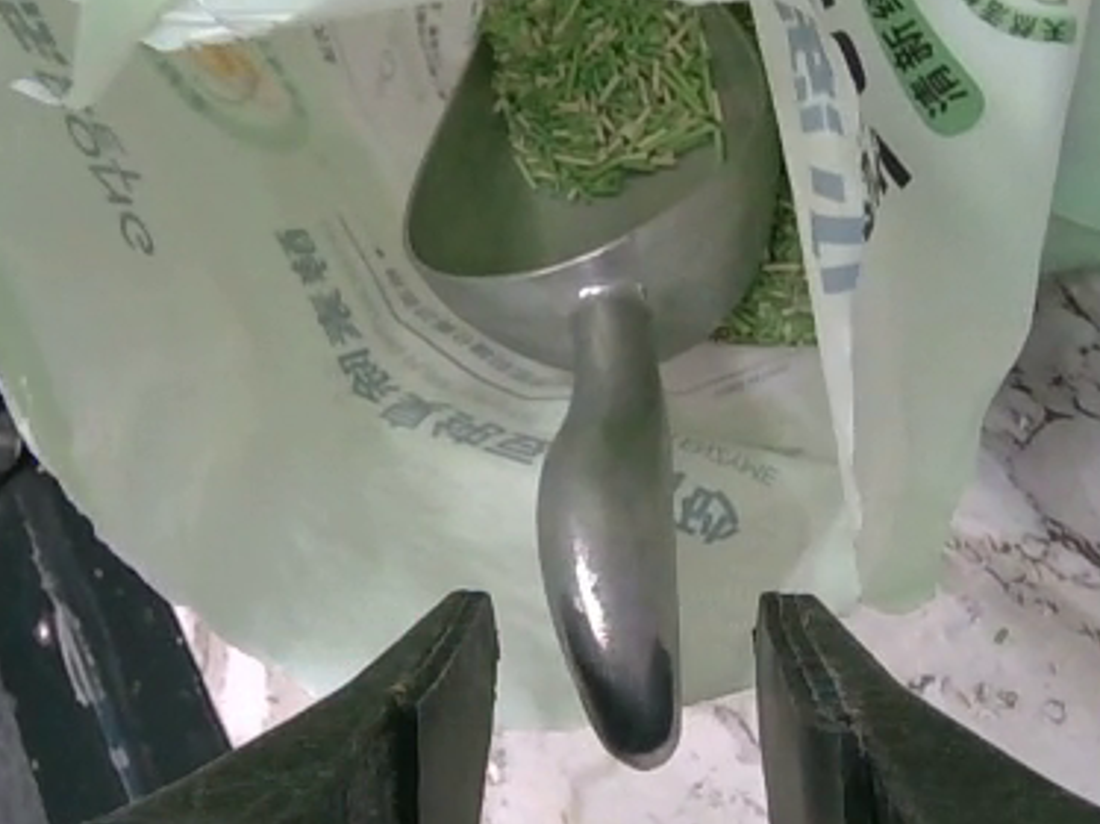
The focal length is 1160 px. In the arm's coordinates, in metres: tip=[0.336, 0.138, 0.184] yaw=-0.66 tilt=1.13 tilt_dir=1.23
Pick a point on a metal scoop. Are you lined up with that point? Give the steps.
Metal scoop: at (625, 281)
Where the gripper would land, going straight down: (626, 612)
Offset right in the picture ≈ -0.027 m
Offset up in the picture ≈ 0.059 m
Picture right, in the arm's axes = (cos(yaw), sin(yaw)) = (cos(-0.66), sin(-0.66)) = (0.790, -0.613)
Picture up, in the arm's axes = (-sin(yaw), cos(yaw)) = (0.613, 0.790)
Move = offset right × picture right + offset up × picture up = -0.027 × (0.790, -0.613) + 0.059 × (0.613, 0.790) = (0.015, 0.063) m
New position = tip + move = (0.336, 0.138) + (0.015, 0.063) = (0.351, 0.201) m
Distance to move = √(0.015² + 0.063²) = 0.065 m
Lined up (within 0.02 m)? 0.065 ≥ 0.02, so no
